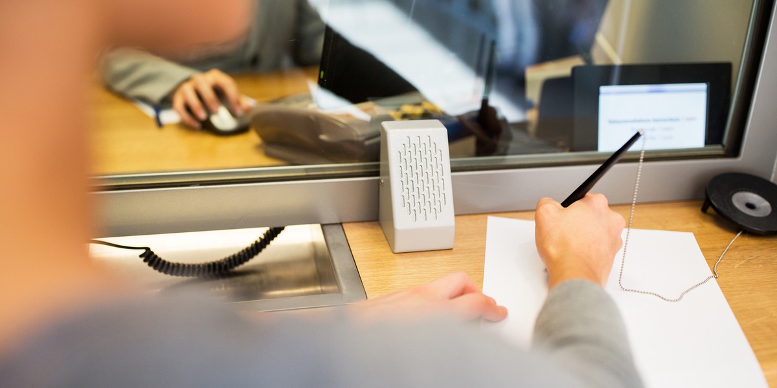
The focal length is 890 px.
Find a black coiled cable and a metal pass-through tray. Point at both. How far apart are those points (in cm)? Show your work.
Black coiled cable: at (201, 267), depth ≈ 104.9 cm
Metal pass-through tray: at (257, 279), depth ≈ 106.2 cm
Gap across the image ≈ 6.6 cm
Depth gap = 106.2 - 104.9 = 1.3 cm
Straight-line distance = sqrt(gap across the image^2 + depth gap^2) = sqrt(6.6^2 + 1.3^2) = 6.7 cm
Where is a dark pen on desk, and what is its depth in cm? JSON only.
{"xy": [599, 171], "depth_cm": 96.4}
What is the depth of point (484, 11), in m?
1.087
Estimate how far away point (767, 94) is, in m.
1.124
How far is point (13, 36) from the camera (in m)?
0.528
